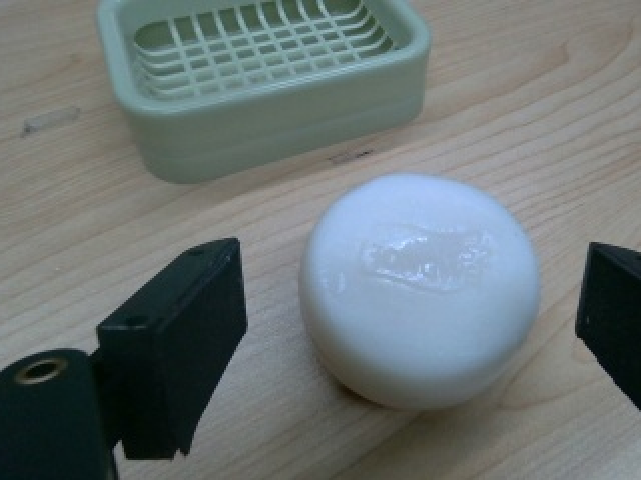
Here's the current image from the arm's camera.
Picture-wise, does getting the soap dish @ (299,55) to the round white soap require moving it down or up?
down
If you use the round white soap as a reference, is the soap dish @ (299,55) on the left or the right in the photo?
left
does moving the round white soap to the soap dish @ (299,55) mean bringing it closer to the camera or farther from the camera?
farther
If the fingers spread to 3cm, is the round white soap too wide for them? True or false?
True.
